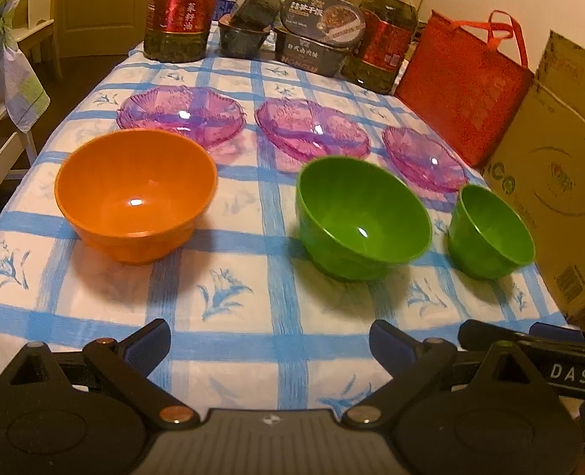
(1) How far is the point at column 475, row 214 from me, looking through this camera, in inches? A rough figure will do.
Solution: Somewhere near 17 in.
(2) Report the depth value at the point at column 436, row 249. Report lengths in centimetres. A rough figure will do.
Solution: Roughly 42 cm from the viewpoint.
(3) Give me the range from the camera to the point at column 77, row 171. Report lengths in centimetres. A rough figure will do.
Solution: Close to 25 cm.
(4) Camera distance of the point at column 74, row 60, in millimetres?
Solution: Depth: 1513 mm.
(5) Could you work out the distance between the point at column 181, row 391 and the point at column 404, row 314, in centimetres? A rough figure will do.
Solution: My estimate is 24 cm.
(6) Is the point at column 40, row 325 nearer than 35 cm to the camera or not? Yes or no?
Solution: yes
